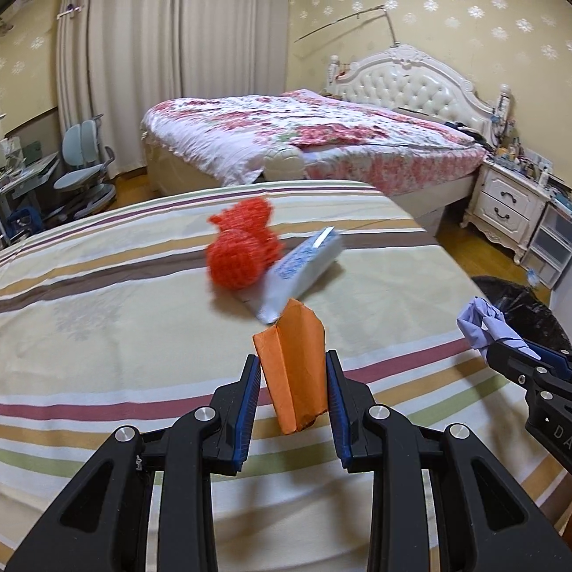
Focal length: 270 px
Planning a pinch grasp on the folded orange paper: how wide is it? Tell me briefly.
It measures about 1.0 inches.

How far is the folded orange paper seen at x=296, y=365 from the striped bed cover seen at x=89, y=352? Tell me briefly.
About 6.5 inches.

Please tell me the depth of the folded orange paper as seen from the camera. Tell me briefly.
Maybe 4.2 inches.

